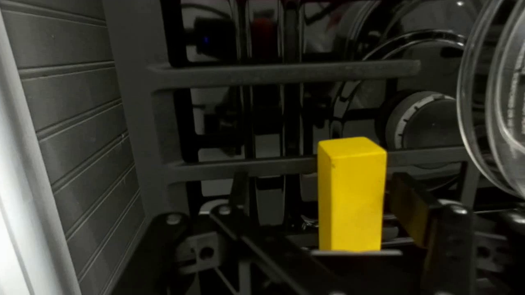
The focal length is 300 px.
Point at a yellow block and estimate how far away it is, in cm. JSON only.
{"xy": [355, 200], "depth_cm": 14.4}
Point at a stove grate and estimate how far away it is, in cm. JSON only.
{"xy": [221, 169], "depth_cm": 16.4}
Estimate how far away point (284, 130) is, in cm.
20.2
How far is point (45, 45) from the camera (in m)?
0.230
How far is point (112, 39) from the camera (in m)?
0.134
